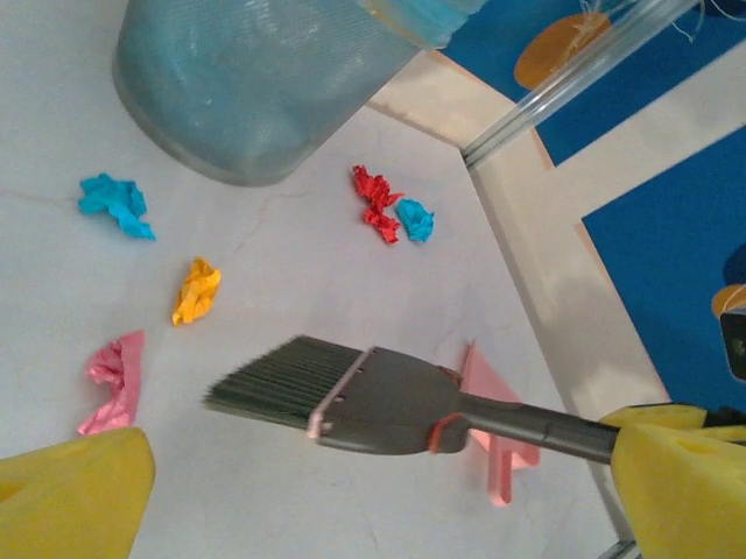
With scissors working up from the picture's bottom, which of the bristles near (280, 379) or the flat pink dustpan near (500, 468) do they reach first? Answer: the flat pink dustpan
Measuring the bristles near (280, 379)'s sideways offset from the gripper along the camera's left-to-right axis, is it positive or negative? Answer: negative
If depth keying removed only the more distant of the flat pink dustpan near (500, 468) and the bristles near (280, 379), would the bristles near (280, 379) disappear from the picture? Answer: no
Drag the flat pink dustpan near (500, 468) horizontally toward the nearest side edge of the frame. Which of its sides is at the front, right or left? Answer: right
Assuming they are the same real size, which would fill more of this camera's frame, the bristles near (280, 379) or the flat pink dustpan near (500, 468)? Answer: the bristles
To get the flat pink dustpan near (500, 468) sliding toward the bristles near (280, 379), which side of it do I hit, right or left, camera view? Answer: right
